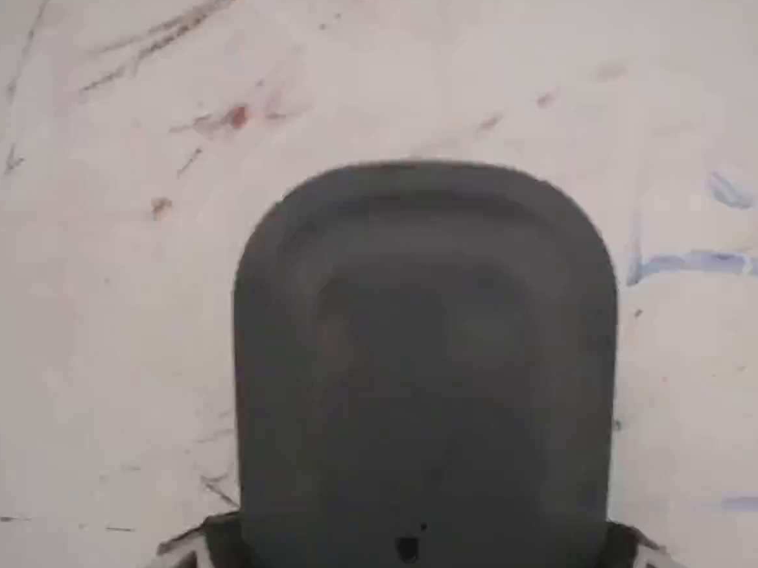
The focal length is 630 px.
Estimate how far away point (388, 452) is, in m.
0.094
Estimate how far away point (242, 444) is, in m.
0.099
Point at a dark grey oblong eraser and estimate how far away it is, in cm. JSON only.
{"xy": [422, 307], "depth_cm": 9.1}
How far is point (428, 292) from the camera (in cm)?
9.1
